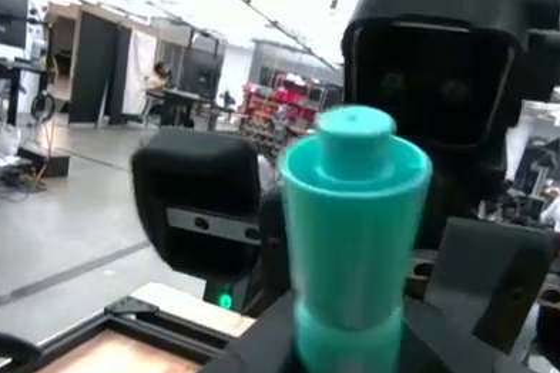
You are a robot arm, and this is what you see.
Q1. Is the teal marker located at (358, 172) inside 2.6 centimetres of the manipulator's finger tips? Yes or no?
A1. No.

